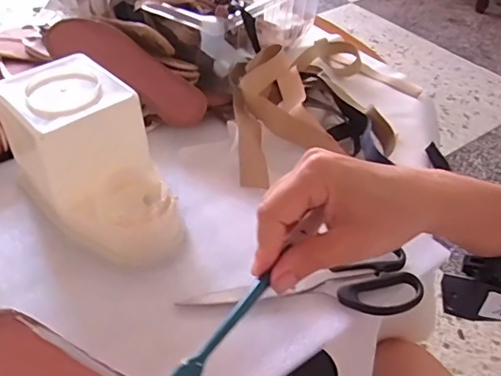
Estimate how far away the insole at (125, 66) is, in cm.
60.1
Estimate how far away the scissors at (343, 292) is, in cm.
42.2
